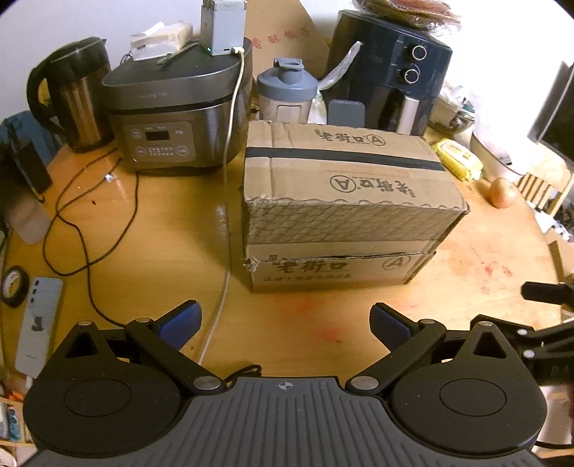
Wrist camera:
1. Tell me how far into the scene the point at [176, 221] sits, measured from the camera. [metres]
approx. 0.377 m
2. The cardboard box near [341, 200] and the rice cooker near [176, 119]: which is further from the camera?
the rice cooker
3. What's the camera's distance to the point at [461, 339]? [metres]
approx. 0.073 m
